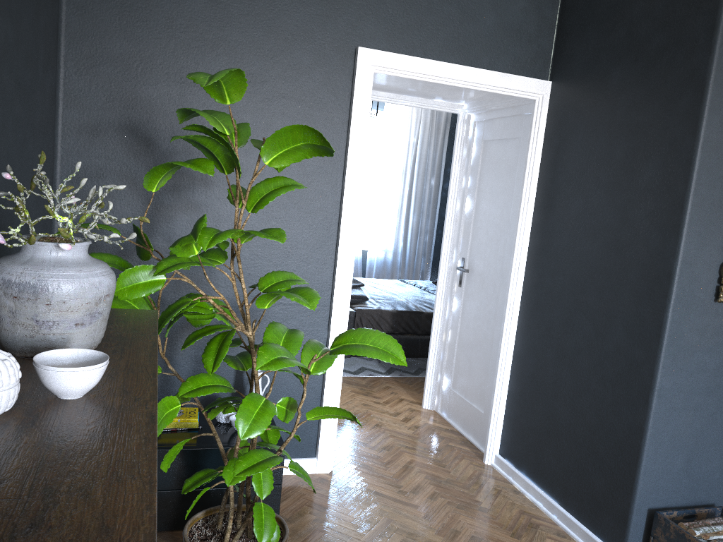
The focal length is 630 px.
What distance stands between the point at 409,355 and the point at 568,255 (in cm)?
244

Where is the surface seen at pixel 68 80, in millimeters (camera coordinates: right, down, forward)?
(-1311, -897, 2804)

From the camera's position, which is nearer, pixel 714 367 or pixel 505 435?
pixel 714 367

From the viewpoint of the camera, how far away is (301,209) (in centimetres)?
322

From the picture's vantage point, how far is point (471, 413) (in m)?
4.20

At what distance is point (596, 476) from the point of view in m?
2.98

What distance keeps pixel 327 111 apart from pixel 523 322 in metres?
1.63

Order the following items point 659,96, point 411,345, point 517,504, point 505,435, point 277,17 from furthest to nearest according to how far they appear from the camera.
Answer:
point 411,345 > point 505,435 > point 517,504 > point 277,17 > point 659,96

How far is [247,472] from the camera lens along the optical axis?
1950mm

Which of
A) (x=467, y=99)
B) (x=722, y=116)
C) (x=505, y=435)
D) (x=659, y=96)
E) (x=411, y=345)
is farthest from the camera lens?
(x=411, y=345)

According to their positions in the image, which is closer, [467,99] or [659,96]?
[659,96]

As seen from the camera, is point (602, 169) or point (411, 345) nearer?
point (602, 169)

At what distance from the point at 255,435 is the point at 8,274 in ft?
3.18

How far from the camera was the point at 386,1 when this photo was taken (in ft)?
10.4

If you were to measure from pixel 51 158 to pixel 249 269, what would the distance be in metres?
1.02

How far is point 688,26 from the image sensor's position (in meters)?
2.60

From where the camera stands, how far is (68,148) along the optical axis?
2850 millimetres

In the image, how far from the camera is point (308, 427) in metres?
3.44

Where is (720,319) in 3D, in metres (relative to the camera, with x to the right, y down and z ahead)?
(1.55, 0.17, 2.71)

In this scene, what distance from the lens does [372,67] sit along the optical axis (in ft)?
10.5

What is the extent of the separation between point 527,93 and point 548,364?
150 centimetres

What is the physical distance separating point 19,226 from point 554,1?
318 centimetres

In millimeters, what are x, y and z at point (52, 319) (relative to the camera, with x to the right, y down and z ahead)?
(-605, 75, 1226)
